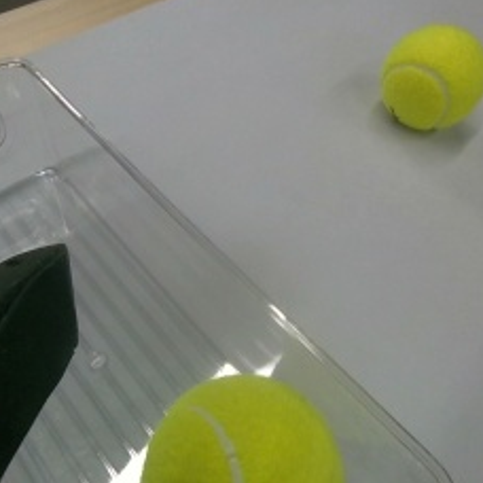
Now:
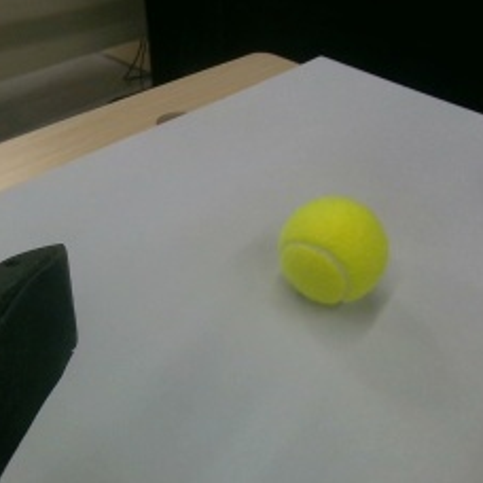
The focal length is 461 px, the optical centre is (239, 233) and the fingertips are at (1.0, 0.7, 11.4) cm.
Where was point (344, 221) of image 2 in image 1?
[452, 44]
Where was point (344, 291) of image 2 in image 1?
[442, 113]
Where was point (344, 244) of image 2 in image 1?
[450, 65]
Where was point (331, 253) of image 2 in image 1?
[437, 74]
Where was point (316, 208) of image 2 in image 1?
[426, 31]
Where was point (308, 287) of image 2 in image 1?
[407, 109]
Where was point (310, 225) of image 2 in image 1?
[419, 47]
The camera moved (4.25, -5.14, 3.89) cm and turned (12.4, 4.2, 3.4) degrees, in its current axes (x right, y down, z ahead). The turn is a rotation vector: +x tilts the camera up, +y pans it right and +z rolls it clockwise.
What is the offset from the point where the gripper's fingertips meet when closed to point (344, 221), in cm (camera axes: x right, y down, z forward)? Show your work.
Match in image 1: (452, 44)
Lens distortion: small
Corrected for the turn = (452, 44) rotated by (-12.4, -4.2, -3.4) degrees = (393, 146)
Disparity in y = 146 - 221 = -75 px
Pixels from centre = 146 - 233 = -87 px
Depth = (focal length * move down - pixels from centre * move ahead) / disparity = (461 * (-5.14) - (-87) * 3.89) / (-75) = (-2369.54 - (-338.43)) / (-75) = -2031.11 / (-75) = 27.1 cm
Right of the camera = (x - centre x) * depth / focal length = (344 - 239) * 27.1 / 461 = 6.2 cm
Down from the camera = (y - centre y) * depth / focal length = (221 - 233) * 27.1 / 461 = -0.7 cm
Offset = (right, down, depth) - fingertips = (6.2, -0.7, 27.1) - (1.0, 0.7, 11.4) = (5.2, -1.4, 15.7) cm
Between the fingers? no
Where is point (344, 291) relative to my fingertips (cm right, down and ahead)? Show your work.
Match in image 1: (442, 113)
Lens distortion: small
Corrected for the turn = (442, 113) rotated by (-12.4, -4.2, -3.4) degrees = (393, 207)
Disparity in y = 207 - 291 = -84 px
Pixels from centre = 207 - 233 = -26 px
Depth = (focal length * move down - pixels from centre * move ahead) / disparity = (461 * (-5.14) - (-26) * 3.89) / (-84) = (-2369.54 - (-101.14)) / (-84) = -2268.4 / (-84) = 27.0 cm
Right of the camera = (x - centre x) * depth / focal length = (344 - 239) * 27.0 / 461 = 6.1 cm
Down from the camera = (y - centre y) * depth / focal length = (291 - 233) * 27.0 / 461 = 3.4 cm
Offset = (right, down, depth) - fingertips = (6.1, 3.4, 27.0) - (1.0, 0.7, 11.4) = (5.1, 2.7, 15.6) cm
Between the fingers? no
